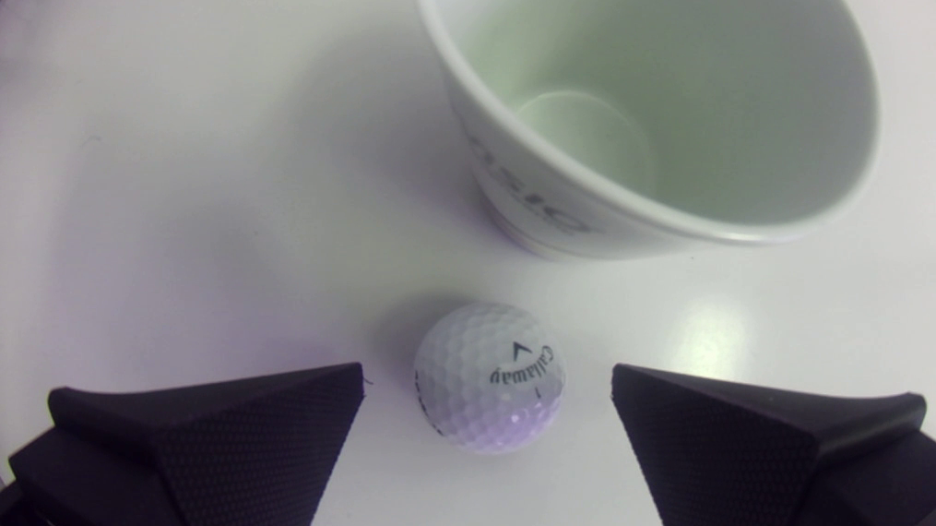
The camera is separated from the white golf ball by 97 mm.
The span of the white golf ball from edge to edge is 37 mm.
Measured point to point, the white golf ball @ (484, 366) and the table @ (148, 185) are 172 mm apart.
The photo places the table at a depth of 142 mm.
